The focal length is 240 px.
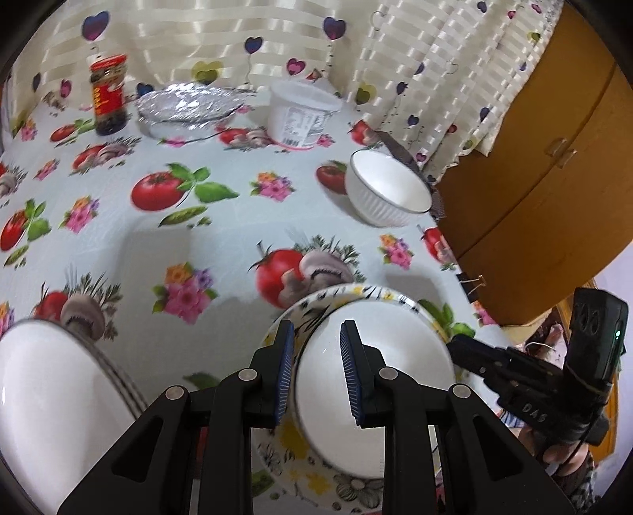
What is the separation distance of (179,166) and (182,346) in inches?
8.80

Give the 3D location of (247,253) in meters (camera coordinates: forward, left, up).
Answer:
(0.228, 0.065, 0.012)

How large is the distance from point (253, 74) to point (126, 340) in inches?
22.68

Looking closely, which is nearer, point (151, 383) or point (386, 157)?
point (151, 383)

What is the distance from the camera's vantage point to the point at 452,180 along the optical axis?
85.8 centimetres

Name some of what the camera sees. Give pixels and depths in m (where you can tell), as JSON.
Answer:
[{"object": "bench", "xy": [118, 245], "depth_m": 0.180}, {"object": "red-labelled jar", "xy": [108, 94]}, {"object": "foil-covered dish", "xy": [185, 107], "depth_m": 0.326}, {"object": "white plastic tub", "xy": [301, 115], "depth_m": 0.298}, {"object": "flower-patterned dish", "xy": [355, 487]}]

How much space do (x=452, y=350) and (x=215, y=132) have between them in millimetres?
399

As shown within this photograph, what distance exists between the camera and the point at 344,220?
299 millimetres

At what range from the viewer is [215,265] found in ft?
0.686

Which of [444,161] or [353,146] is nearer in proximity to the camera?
[353,146]

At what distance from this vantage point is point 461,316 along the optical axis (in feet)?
0.930

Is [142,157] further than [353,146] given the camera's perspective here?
No

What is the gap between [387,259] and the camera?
0.944ft

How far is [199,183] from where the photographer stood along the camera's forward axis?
254 mm

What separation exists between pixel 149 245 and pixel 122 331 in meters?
0.087

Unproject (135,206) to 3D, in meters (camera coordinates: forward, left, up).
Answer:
(0.208, 0.196, 0.065)

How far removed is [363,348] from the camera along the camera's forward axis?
0.095m

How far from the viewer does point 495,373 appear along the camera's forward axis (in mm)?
130
